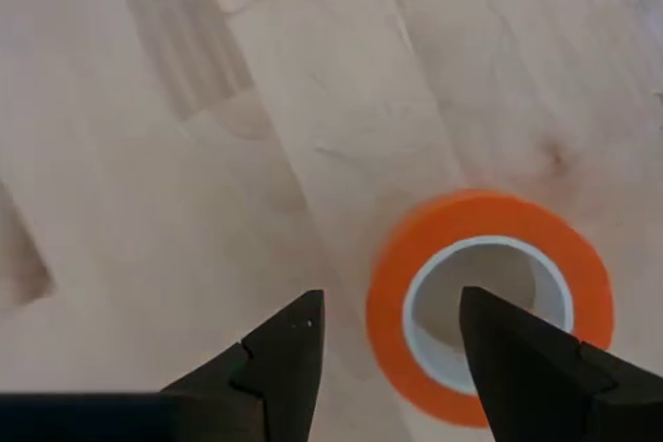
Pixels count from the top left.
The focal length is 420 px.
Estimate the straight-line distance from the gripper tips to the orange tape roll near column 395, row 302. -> 0.002 m.
